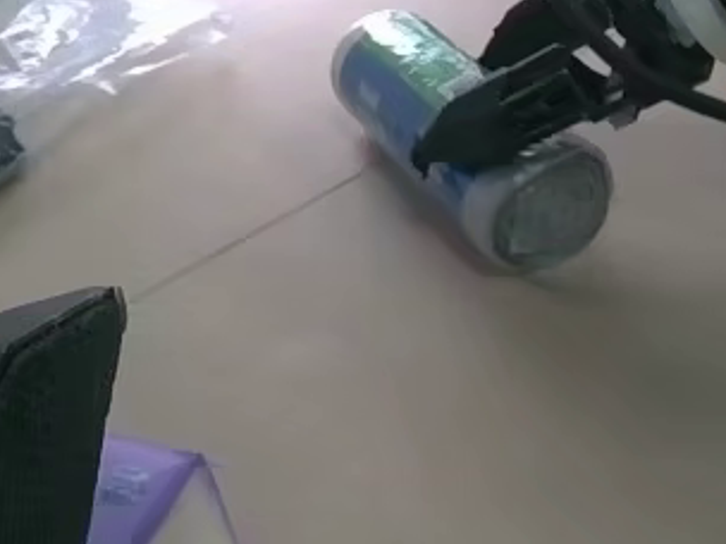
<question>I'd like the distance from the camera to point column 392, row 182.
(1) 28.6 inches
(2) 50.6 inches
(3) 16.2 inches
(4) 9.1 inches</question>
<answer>(3) 16.2 inches</answer>
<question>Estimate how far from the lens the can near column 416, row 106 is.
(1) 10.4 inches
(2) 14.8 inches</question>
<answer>(2) 14.8 inches</answer>
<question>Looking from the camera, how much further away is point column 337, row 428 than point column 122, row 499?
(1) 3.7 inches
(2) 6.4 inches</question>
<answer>(1) 3.7 inches</answer>
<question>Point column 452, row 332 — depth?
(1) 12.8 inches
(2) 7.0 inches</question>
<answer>(1) 12.8 inches</answer>
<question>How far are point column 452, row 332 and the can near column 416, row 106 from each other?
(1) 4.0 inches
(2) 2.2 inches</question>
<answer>(1) 4.0 inches</answer>
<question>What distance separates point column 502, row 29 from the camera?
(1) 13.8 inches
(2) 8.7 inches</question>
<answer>(1) 13.8 inches</answer>
